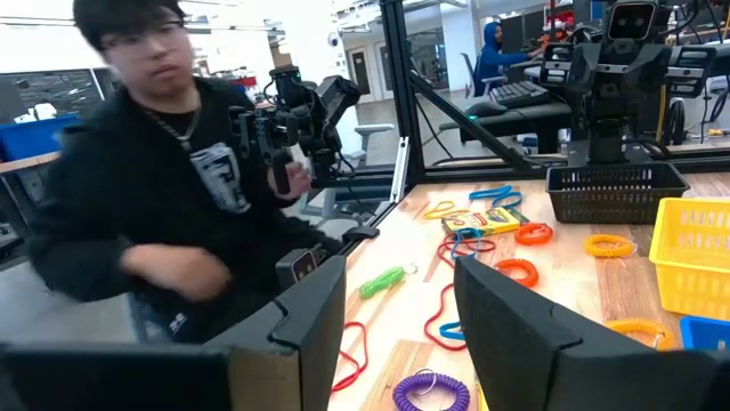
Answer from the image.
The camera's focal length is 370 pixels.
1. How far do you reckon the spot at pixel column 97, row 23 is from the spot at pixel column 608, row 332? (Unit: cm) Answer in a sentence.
From the spot at pixel column 97, row 23 to the spot at pixel column 608, row 332 it is 67.3 cm.
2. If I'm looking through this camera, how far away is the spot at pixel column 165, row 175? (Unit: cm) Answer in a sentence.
In this image, the depth of the spot at pixel column 165, row 175 is roughly 60.3 cm.
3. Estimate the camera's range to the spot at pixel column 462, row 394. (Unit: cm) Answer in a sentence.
The spot at pixel column 462, row 394 lies at roughly 28.7 cm from the camera.
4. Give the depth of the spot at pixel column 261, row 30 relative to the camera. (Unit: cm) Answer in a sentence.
The depth at the spot at pixel column 261, row 30 is 384.6 cm.
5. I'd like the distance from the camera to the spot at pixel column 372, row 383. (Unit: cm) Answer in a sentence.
The range from the camera to the spot at pixel column 372, row 383 is 32.0 cm.
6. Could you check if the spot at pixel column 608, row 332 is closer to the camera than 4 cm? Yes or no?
no
